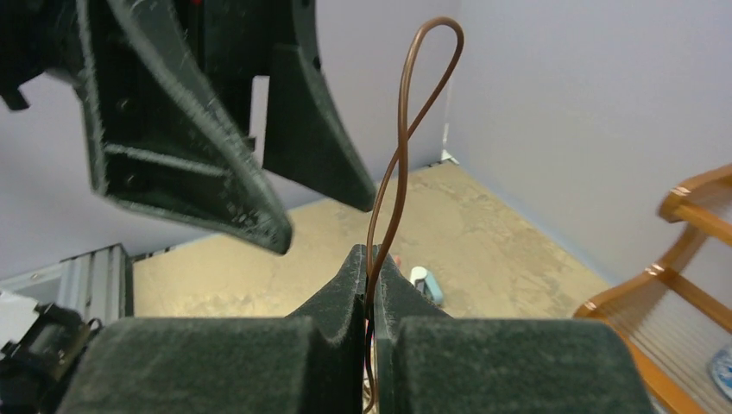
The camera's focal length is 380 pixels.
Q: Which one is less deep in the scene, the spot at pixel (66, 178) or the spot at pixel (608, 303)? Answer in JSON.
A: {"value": "spot at pixel (608, 303)"}
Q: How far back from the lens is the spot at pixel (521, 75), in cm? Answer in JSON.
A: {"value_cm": 65.9}
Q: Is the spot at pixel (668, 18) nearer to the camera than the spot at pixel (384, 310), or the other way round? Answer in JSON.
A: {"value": "spot at pixel (384, 310)"}
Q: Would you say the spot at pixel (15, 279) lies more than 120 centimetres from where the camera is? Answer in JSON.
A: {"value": false}
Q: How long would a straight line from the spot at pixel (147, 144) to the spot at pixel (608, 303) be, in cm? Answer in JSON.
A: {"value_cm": 42.2}
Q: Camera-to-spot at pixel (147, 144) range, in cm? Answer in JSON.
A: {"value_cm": 14.7}
